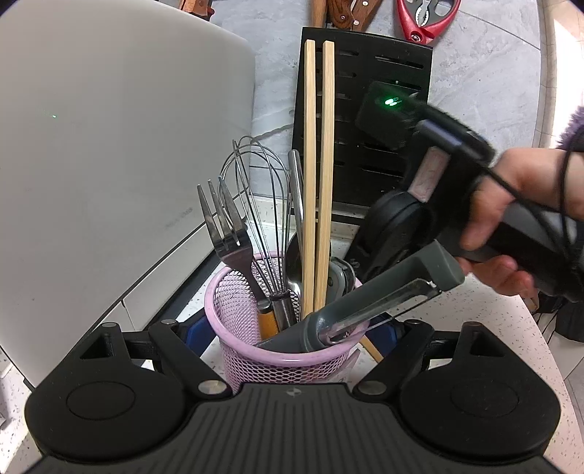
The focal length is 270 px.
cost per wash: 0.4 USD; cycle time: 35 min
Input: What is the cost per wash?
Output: The cost per wash is 0.4 USD.
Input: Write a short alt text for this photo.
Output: A robot gripper's view of a kitchen counter with a holder full of cooking utensils and a hand holding a black device nearby.
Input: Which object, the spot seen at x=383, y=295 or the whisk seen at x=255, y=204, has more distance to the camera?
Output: The whisk
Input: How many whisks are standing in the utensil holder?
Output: There is one whisk in the holder.
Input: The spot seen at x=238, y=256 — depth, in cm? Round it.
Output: About 14 centimeters
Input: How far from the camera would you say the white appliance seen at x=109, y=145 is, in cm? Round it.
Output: About 13 centimeters
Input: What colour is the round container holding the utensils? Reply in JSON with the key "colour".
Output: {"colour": "pink"}
